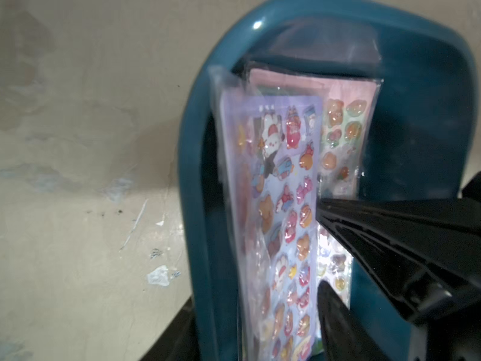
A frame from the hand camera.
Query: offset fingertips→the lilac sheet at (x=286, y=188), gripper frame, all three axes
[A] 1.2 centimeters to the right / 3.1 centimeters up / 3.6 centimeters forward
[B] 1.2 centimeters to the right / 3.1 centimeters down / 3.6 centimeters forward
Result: A
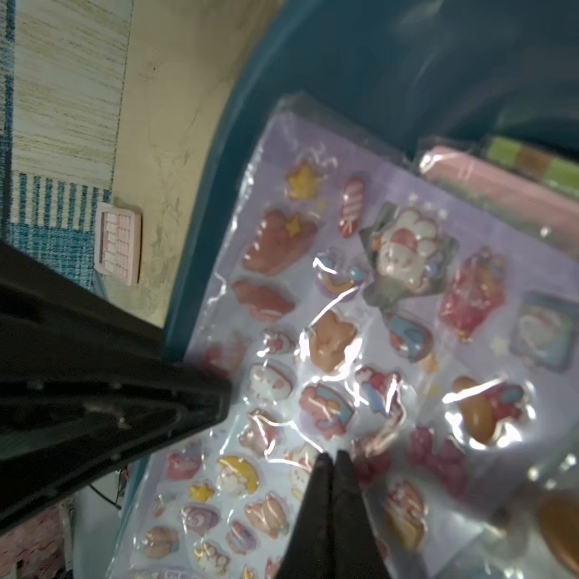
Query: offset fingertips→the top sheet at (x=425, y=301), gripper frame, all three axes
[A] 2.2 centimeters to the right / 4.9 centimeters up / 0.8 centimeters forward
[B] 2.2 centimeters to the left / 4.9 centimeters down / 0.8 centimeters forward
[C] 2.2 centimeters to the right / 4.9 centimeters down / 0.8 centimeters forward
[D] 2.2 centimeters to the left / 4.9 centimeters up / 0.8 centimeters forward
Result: A
